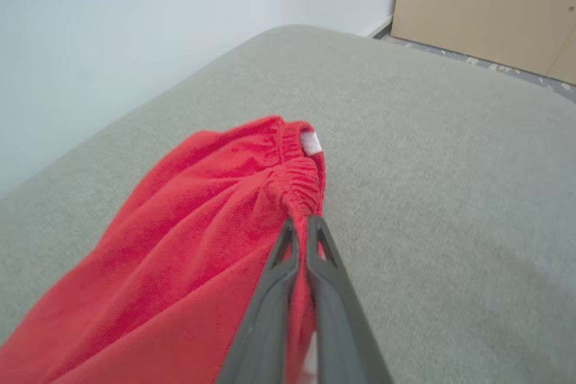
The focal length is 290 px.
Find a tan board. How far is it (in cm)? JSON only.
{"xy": [509, 29], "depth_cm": 105.0}
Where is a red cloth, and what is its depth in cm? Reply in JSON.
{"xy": [114, 349], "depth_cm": 13.4}
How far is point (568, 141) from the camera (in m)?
0.285
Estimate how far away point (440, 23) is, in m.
1.245
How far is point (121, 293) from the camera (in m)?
0.149
